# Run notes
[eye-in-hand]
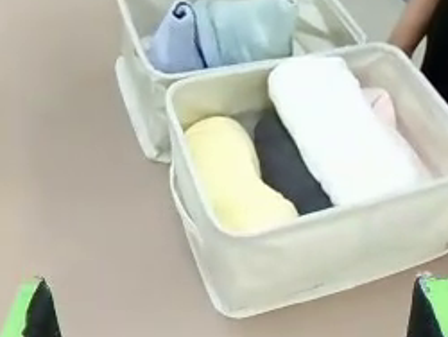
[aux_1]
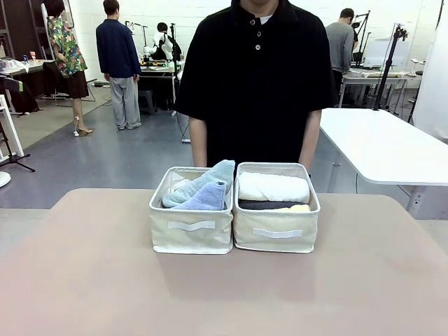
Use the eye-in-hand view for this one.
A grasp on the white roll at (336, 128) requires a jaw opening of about 3.6 inches.
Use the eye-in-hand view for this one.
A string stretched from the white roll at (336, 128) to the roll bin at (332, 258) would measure 5.3 inches.
